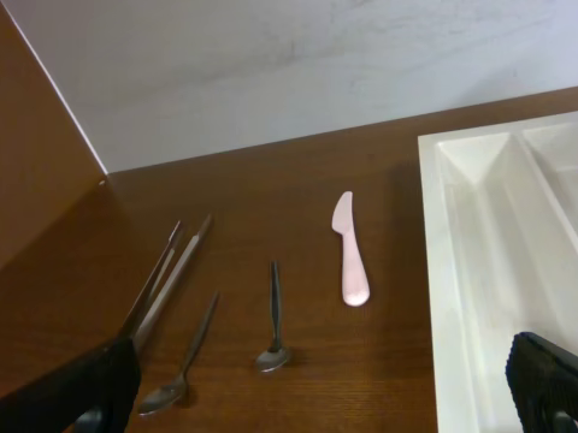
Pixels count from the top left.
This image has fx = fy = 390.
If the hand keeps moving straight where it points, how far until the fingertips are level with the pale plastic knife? Approx. 0.189 m
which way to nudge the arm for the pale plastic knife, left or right Right
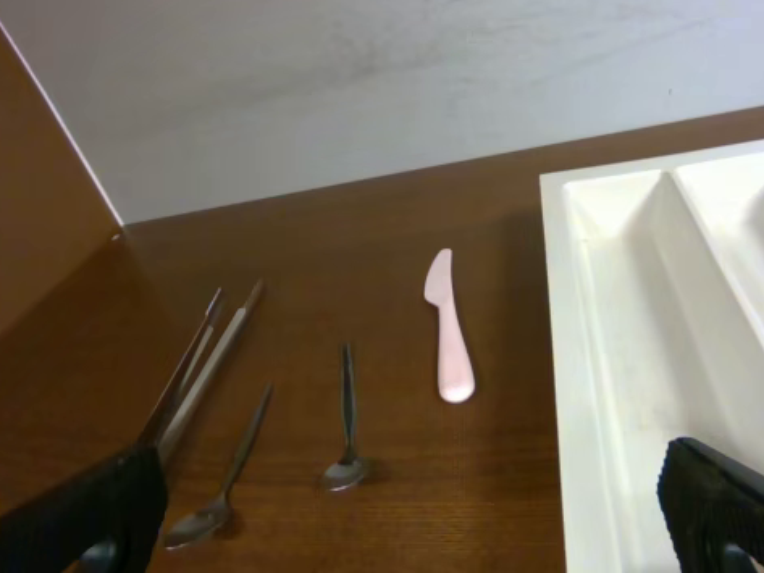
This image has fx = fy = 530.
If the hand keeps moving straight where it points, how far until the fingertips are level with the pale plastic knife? Approx. 0.186 m
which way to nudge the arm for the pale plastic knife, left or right Right
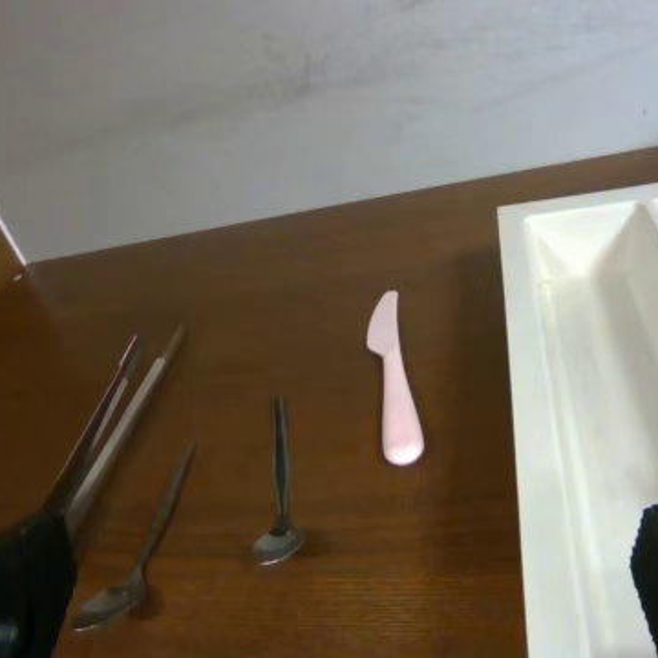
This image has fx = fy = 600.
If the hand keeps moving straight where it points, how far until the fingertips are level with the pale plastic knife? Approx. 0.189 m
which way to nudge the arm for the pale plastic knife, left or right Right
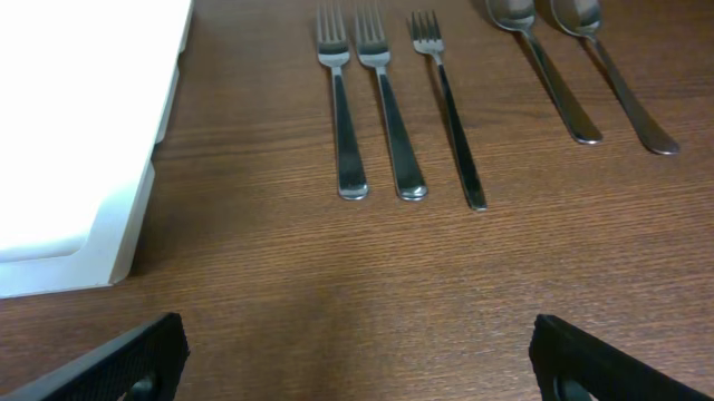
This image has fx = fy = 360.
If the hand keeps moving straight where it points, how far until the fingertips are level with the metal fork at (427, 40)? Approx. 0.263 m
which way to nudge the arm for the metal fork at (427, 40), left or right Right
